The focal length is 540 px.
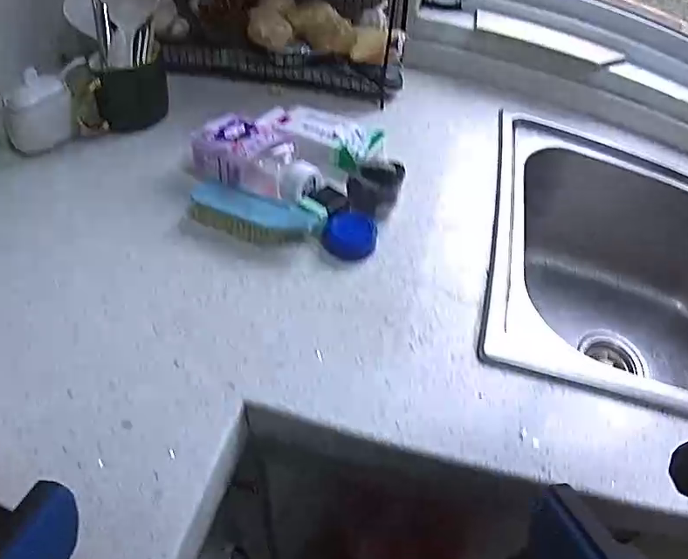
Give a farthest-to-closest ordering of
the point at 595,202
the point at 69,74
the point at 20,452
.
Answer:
1. the point at 595,202
2. the point at 69,74
3. the point at 20,452

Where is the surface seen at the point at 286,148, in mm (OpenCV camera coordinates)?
(-51, -122, 487)

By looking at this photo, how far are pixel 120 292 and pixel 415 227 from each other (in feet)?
0.878

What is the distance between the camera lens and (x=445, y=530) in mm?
509

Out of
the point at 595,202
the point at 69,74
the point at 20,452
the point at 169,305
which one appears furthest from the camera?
the point at 595,202

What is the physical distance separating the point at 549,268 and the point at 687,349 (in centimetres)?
24.9

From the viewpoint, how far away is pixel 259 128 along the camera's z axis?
50.0 cm

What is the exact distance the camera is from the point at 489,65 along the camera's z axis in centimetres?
70.9

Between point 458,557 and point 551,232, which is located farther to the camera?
point 551,232

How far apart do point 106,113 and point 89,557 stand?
0.474 metres

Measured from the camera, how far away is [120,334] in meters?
0.387

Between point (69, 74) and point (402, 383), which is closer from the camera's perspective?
point (402, 383)

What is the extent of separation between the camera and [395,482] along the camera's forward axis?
15.02 inches

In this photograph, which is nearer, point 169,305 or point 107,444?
point 107,444

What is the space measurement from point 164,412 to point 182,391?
0.020m

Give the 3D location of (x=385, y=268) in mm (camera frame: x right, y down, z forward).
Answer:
(35, -9, 455)

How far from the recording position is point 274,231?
44.5cm

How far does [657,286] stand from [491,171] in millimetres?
369

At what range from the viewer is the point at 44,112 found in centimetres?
51.3

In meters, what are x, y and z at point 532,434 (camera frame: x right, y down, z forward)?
(0.136, 0.107, 0.356)

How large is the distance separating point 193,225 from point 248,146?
8.8 cm

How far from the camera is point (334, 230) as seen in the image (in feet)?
1.491

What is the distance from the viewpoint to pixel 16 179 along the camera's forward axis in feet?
1.691
